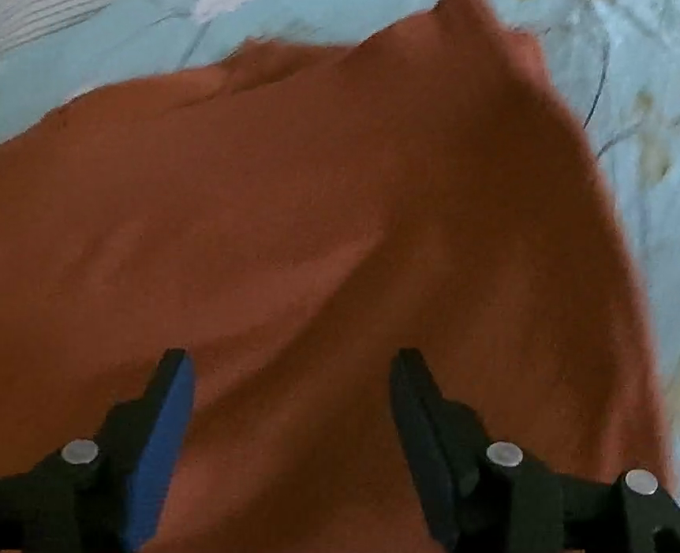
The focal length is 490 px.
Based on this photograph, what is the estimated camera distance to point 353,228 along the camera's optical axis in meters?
0.18

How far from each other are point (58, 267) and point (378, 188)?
0.16m

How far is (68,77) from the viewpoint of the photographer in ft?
1.08

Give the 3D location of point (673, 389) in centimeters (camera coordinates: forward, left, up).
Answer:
(13.1, -11.2, -4.0)

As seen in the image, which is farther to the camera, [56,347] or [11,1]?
[11,1]

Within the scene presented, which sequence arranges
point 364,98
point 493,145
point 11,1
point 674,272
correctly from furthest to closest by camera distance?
point 11,1 → point 364,98 → point 493,145 → point 674,272

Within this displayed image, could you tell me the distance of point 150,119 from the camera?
9.55 inches

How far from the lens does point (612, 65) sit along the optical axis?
0.636 feet

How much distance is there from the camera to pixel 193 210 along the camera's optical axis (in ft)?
0.67

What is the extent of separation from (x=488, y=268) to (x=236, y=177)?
0.377ft

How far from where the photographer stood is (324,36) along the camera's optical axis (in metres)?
0.27

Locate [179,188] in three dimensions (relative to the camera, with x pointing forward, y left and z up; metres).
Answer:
(0.213, 0.074, 0.041)

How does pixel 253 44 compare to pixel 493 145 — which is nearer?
pixel 493 145

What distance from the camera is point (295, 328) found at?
16.4 cm

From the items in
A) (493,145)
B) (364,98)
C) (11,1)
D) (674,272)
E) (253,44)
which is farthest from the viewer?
(11,1)

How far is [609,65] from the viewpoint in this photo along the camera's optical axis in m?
0.19

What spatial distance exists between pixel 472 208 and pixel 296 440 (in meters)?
0.10

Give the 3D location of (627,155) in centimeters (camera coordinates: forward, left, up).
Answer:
(17.3, -12.2, 4.7)

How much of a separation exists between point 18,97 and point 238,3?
230mm

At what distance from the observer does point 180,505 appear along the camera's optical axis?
0.14 meters

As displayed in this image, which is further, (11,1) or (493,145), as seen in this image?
(11,1)

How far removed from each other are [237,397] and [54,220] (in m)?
0.15

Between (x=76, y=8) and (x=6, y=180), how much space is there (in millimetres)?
225
